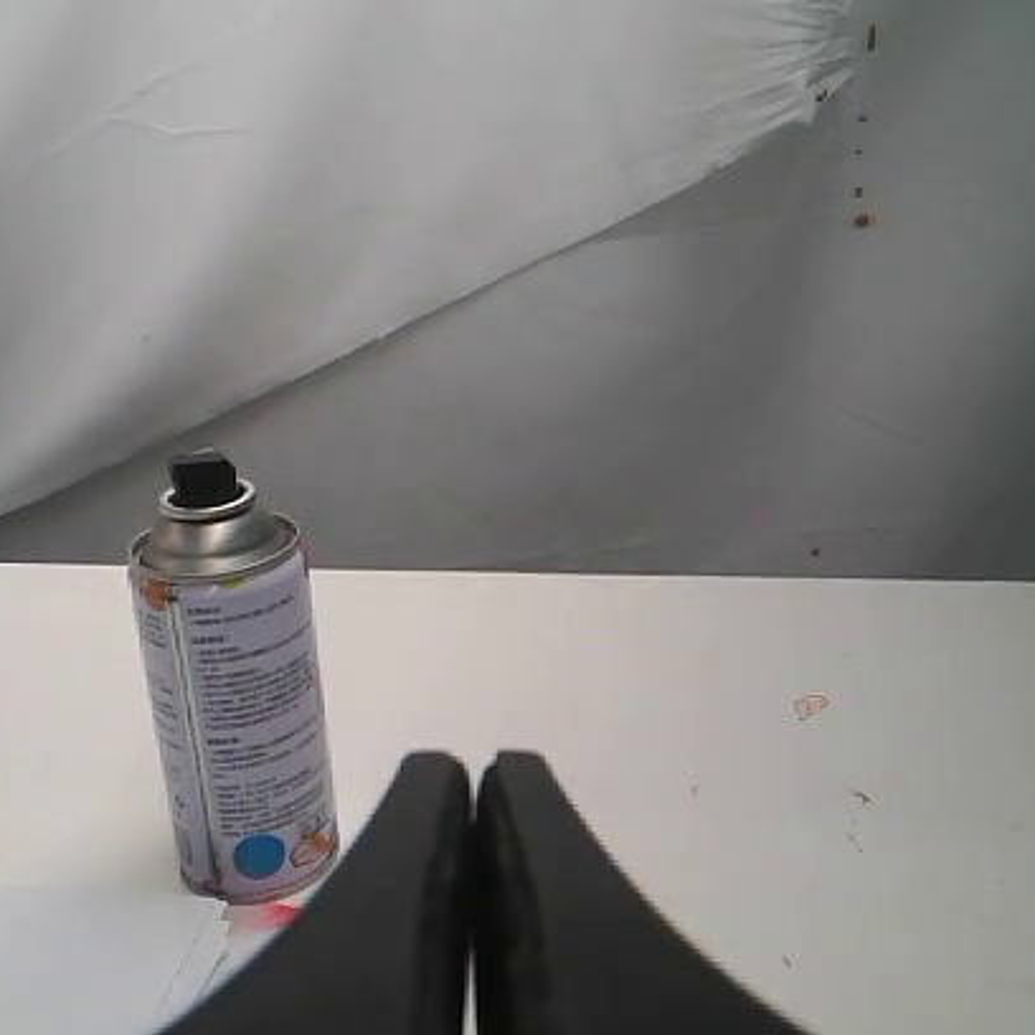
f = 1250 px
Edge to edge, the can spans 60 millimetres.
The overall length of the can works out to 170 millimetres.
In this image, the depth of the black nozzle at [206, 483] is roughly 436 millimetres.
